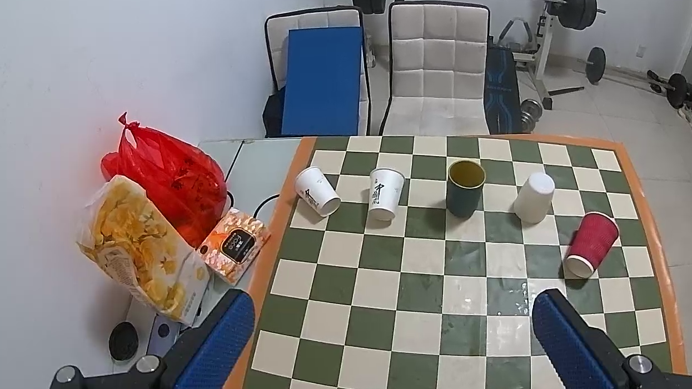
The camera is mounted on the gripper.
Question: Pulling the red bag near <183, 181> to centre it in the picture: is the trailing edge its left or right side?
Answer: left

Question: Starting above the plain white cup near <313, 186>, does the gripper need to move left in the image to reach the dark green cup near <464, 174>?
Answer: no

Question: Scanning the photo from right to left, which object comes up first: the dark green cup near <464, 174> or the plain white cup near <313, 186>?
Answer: the dark green cup

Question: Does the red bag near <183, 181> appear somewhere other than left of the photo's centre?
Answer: no

